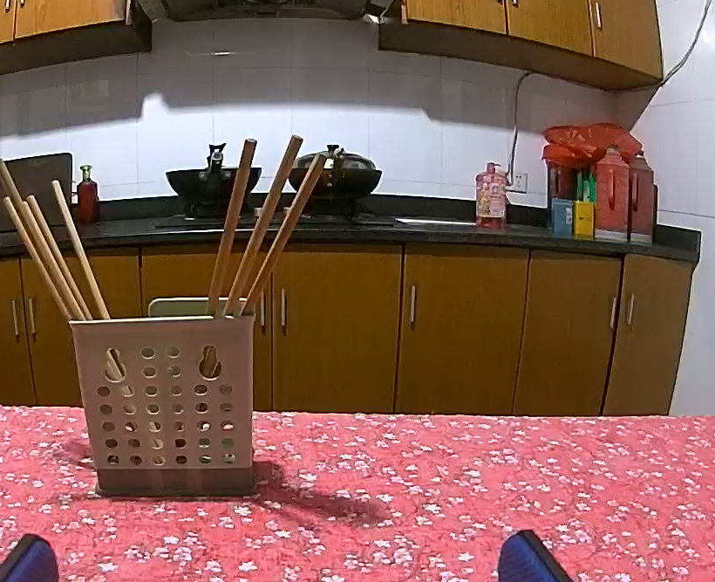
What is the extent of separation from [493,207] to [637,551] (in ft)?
6.07

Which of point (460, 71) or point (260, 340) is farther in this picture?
point (460, 71)

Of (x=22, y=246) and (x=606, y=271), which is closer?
(x=22, y=246)

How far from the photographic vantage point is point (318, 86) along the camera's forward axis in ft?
6.53

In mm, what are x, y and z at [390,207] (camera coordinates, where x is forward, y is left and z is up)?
(2103, -132, 332)

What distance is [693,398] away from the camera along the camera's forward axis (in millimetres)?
1725

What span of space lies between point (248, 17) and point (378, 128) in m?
0.67

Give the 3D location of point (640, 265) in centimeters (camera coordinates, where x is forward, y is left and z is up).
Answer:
(171.3, -100.1, 12.9)

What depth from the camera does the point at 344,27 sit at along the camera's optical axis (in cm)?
197.5

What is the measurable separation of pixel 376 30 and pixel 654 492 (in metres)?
2.01

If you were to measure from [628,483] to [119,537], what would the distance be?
0.44 m

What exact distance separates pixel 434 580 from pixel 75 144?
2.08 meters

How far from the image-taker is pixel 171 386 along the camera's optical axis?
1.172ft

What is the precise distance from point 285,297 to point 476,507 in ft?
3.87

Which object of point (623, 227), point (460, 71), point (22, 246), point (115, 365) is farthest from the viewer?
point (460, 71)

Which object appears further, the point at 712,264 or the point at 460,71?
the point at 460,71

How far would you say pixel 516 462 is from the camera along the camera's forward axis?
0.47 meters

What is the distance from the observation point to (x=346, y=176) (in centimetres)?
170.1

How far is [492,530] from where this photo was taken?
1.164 ft

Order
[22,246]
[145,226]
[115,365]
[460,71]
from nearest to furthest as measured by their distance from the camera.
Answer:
[115,365] < [22,246] < [145,226] < [460,71]

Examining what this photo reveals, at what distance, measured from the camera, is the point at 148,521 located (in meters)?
0.33

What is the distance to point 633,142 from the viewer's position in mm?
1989

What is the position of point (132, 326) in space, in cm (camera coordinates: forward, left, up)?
(34.1, 15.2, -2.1)
